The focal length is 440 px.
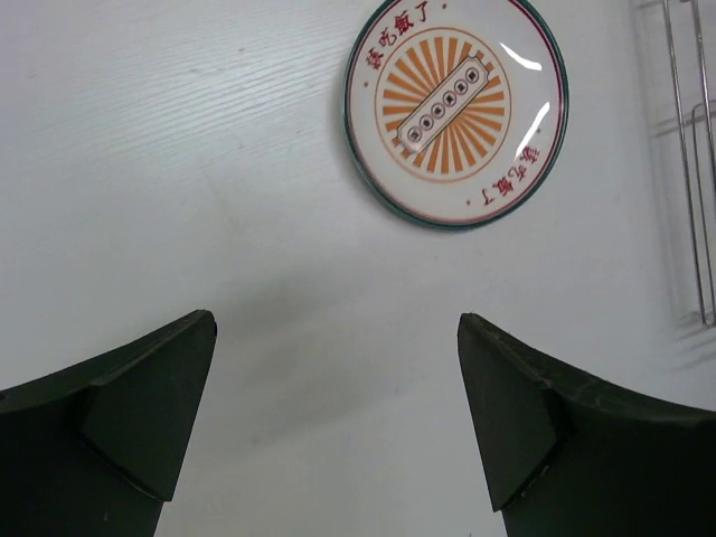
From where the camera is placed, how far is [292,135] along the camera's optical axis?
1.079 feet

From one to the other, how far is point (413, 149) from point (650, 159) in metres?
0.235

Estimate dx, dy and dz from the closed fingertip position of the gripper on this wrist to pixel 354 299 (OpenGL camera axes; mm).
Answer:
(9, -5, -213)

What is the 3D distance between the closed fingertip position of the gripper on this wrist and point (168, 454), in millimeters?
63

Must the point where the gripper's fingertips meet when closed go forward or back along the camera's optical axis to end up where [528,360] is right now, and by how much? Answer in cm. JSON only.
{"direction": "back", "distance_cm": 5.0}

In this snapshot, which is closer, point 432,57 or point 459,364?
point 432,57

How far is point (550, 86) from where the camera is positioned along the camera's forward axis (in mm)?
340

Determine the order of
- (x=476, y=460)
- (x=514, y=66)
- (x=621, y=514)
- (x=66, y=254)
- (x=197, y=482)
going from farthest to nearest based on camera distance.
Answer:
1. (x=476, y=460)
2. (x=197, y=482)
3. (x=514, y=66)
4. (x=66, y=254)
5. (x=621, y=514)

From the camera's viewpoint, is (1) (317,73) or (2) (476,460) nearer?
(1) (317,73)

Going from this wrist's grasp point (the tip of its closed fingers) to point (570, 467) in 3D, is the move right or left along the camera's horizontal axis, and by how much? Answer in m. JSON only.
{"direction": "right", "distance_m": 0.043}

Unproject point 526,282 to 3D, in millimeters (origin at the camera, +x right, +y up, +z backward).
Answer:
(159, -9, -394)

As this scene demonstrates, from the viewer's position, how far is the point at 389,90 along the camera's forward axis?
32.2 centimetres

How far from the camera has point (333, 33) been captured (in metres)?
0.322

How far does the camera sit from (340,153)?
33.9cm

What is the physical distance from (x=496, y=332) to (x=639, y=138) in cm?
37.4

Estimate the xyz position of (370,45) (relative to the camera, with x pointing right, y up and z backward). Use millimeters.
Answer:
(15, 159, -306)

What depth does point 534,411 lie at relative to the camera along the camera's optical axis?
0.285 feet

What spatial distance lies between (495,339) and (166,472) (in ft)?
0.305

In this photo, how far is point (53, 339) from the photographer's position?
320 mm

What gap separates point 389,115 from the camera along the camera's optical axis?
326mm

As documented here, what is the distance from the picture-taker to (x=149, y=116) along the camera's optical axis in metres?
0.307

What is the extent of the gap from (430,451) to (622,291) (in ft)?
0.782

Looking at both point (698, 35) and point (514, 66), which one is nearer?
point (514, 66)

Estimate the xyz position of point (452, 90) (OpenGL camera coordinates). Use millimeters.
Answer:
(78, 139, -332)

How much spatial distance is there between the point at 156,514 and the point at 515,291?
1.141 feet

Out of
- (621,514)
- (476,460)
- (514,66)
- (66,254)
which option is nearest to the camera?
(621,514)

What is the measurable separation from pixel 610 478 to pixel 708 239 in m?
0.485
